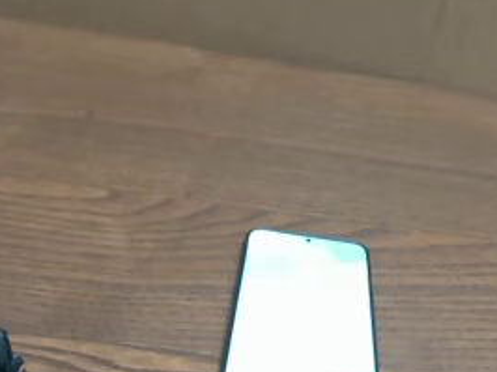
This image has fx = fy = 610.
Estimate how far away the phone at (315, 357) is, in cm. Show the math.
Real size ≈ 7.5 cm
Opposite edges: (225, 357), (376, 357)
Size in the image = 376 - 225 = 151 px
Depth = focal length · real size / size in the image = 610 · 7.5 / 151 = 30.3 cm
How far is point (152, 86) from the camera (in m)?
0.52
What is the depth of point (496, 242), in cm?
42.1
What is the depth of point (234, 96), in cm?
53.5
